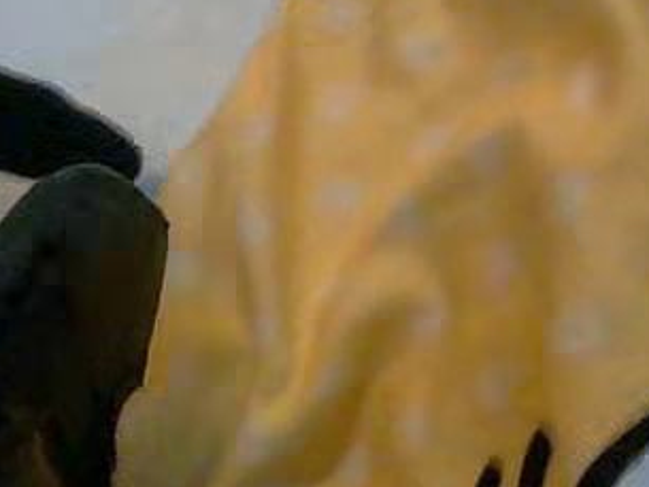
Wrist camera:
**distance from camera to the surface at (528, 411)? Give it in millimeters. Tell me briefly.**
Approximately 180 mm.

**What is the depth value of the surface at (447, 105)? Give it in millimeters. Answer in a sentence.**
It's 217 mm away.

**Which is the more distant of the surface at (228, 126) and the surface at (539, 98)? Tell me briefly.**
Probably the surface at (228, 126).

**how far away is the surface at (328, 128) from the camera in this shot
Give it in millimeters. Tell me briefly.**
Approximately 239 mm.

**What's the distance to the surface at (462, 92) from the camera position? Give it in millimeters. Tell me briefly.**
Estimated at 216 mm.

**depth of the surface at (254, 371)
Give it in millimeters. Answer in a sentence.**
The camera is 225 mm from the surface at (254, 371).

